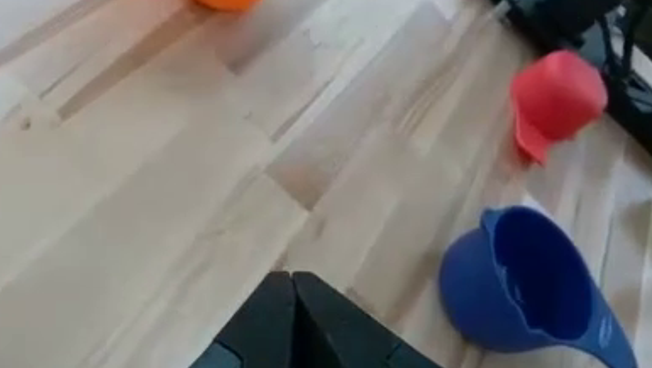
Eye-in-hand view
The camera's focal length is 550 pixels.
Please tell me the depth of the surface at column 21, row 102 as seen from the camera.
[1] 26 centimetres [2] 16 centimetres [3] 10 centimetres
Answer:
1
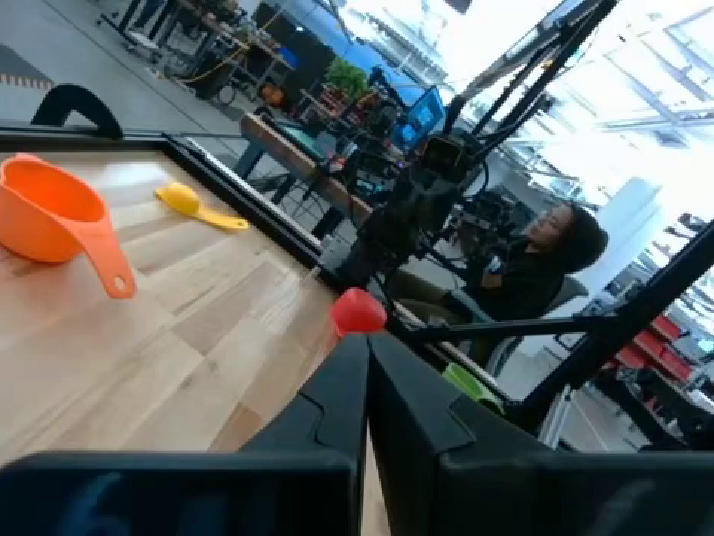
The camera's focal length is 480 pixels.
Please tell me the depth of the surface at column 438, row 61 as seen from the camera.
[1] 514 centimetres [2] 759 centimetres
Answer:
1
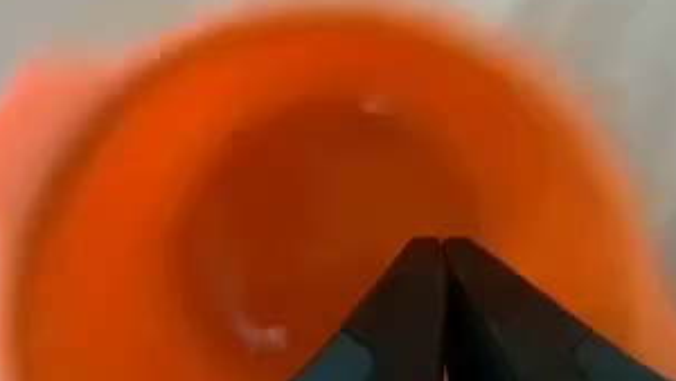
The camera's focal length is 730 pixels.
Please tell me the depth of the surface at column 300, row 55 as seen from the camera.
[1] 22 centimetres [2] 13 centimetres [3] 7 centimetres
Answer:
2
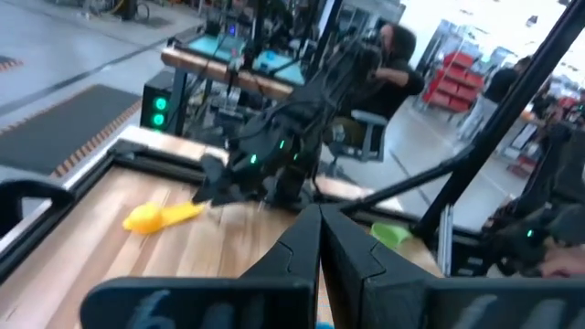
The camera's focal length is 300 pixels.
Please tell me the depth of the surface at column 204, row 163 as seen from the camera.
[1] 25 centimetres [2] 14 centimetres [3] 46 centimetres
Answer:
3
